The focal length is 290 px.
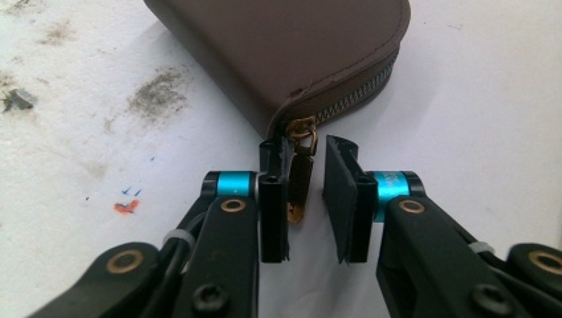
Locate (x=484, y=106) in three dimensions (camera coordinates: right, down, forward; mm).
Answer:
(91, -23, 127)

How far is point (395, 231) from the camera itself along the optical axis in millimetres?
67

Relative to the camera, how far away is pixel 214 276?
0.051 meters

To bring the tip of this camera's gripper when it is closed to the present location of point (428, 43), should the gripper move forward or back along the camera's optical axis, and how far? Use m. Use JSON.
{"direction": "forward", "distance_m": 0.031}

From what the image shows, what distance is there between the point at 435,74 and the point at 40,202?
179mm

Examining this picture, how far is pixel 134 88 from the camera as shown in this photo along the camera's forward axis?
135mm

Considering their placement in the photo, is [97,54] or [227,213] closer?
[227,213]

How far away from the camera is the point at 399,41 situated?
11.0 cm

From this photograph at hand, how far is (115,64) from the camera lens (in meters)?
0.142

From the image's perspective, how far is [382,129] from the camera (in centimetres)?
12.3

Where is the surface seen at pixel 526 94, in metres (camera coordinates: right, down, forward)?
(0.112, -0.029, 0.130)

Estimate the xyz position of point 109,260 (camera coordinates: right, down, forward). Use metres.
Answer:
(-0.034, 0.020, 0.057)

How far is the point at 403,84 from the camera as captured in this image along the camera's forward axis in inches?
5.25

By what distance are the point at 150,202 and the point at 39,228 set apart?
1.65 inches

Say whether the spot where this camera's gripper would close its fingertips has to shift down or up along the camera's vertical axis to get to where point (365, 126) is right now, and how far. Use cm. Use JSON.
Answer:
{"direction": "up", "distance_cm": 2.1}

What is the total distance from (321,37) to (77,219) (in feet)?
0.382

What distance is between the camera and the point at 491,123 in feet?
0.406

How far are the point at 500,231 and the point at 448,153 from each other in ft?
0.111

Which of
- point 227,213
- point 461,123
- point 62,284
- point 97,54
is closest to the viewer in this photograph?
point 227,213

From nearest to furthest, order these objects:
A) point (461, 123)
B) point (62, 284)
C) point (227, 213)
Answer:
1. point (227, 213)
2. point (62, 284)
3. point (461, 123)

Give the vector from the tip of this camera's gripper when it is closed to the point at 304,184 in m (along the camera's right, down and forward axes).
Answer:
(-0.002, 0.001, -0.018)

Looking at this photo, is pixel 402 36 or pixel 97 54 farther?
pixel 97 54

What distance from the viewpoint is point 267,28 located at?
114 mm

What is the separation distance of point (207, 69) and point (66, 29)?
0.094 meters

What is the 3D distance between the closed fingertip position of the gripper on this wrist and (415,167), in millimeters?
45

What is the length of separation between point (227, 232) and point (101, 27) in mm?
153

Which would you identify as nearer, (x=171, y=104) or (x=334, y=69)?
(x=334, y=69)
